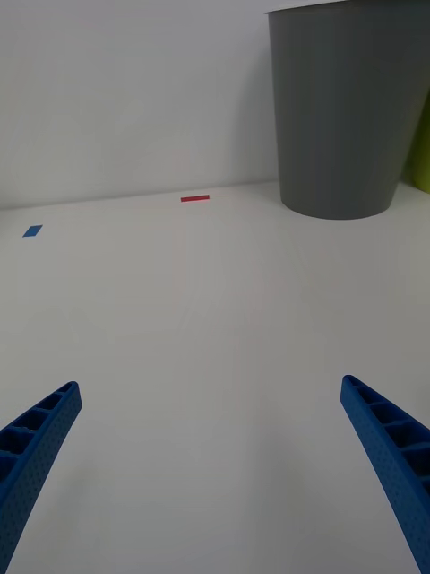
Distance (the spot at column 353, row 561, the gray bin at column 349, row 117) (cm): 39.4
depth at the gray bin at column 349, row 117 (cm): 38.3
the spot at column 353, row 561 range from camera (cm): 16.5
